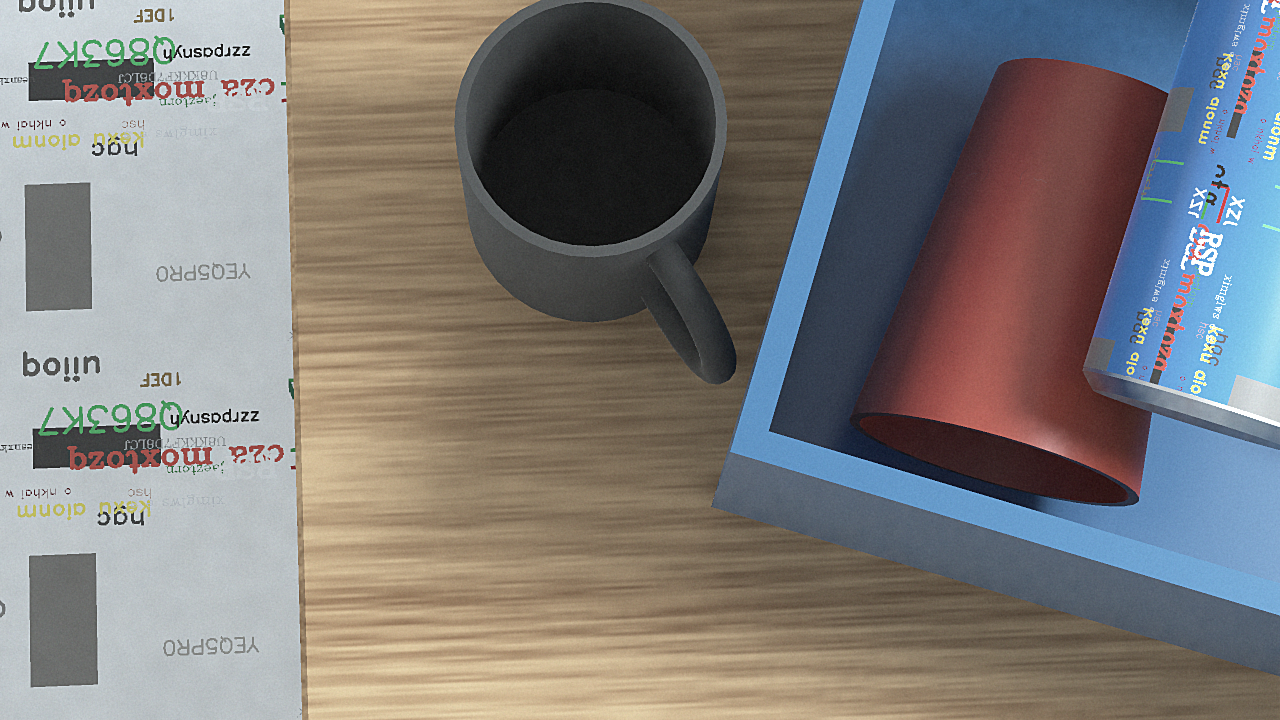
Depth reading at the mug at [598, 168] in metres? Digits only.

0.952

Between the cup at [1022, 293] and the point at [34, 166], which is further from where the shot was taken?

point at [34, 166]

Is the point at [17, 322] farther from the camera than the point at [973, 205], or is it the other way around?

point at [17, 322]

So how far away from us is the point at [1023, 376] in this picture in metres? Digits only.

0.862

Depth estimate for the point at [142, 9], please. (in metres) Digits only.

1.710

